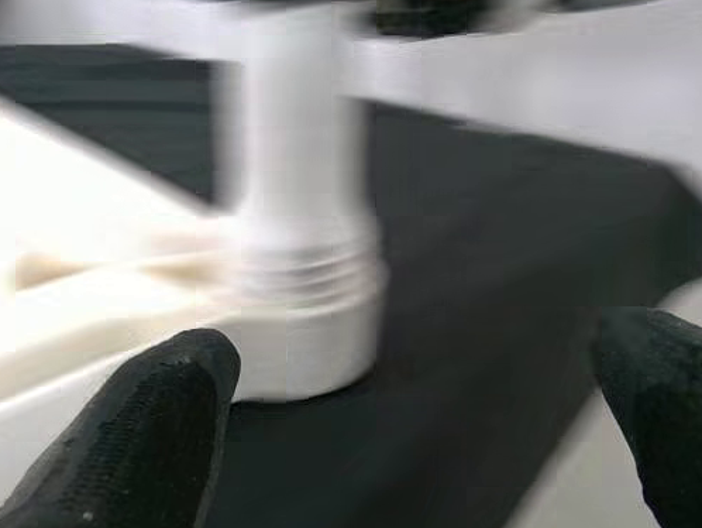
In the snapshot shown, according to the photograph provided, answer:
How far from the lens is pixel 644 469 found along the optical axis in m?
0.080

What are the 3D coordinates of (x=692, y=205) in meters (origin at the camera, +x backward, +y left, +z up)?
(-0.509, -0.312, 0.054)

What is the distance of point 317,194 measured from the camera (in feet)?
0.628

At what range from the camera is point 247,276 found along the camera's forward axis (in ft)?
0.634

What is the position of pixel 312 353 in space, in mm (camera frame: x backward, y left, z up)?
(-199, 13, -31)

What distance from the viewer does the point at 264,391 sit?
199 millimetres

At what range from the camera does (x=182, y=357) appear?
0.084 m

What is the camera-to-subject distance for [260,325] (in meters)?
0.189

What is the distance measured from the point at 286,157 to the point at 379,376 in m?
0.090

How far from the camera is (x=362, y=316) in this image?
21.2 cm

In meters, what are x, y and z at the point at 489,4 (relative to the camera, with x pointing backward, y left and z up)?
(-0.162, -0.039, 0.073)

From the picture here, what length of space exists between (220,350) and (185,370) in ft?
0.050

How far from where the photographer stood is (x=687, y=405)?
7.1cm

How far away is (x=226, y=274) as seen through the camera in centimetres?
19.8
